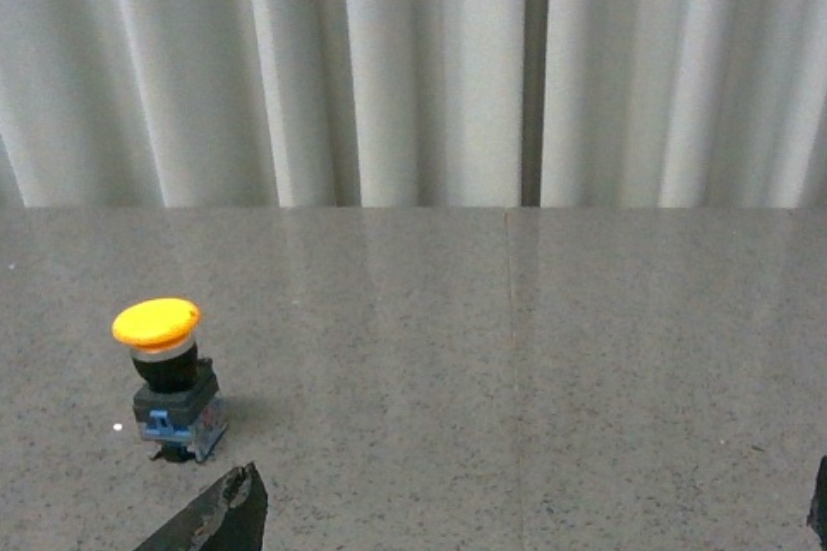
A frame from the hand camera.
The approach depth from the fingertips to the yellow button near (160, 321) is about 20.0 cm.
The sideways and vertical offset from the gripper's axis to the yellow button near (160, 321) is 15.0 cm to the left and 8.6 cm down.
